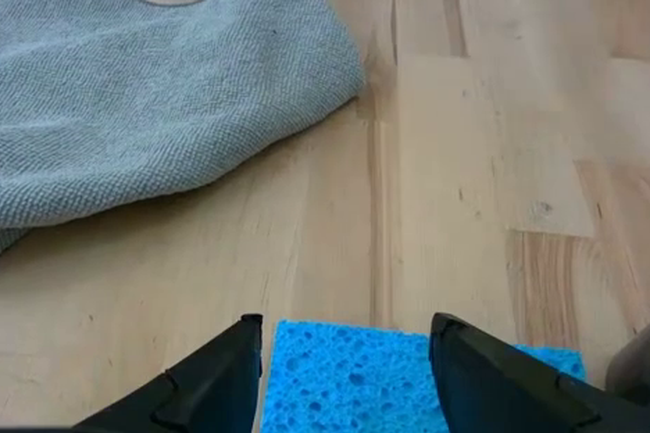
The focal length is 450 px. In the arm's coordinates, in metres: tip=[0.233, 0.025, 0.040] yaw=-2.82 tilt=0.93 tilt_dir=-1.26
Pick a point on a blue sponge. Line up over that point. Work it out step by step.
Blue sponge: pixel (374, 418)
Spot straight below the gripper: (337, 385)
Gap right in the picture ≈ 0.010 m
Gap up in the picture ≈ -0.010 m
Picture right, in the arm's axes = (cos(yaw), sin(yaw)) = (cos(-2.82), sin(-2.82)) = (-0.949, -0.316)
Picture up, in the arm's axes = (-sin(yaw), cos(yaw)) = (0.316, -0.949)
Move = gap right * picture right + gap up * picture up = 0.010 * (-0.949, -0.316) + (-0.010) * (0.316, -0.949) = (-0.013, 0.006) m
New position = tip + move = (0.233, 0.025) + (-0.013, 0.006) = (0.220, 0.031) m
Distance to move = sqrt((-0.013)^2 + 0.006^2) = 0.014 m
Already lined up (within 0.02 m)? 0.014 < 0.02, so yes
